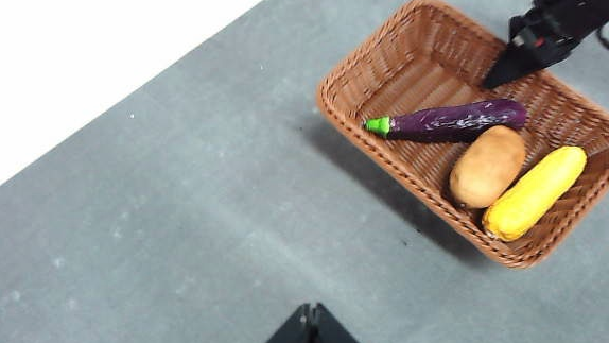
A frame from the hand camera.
> Pick the nearer of the basket and the eggplant.
The eggplant.
> Wider than 2 cm? I mean the yellow vegetable.
Yes.
> What's the biggest dimension of the yellow vegetable?
14.6 cm.
> camera to the yellow vegetable distance pls
51.5 cm.
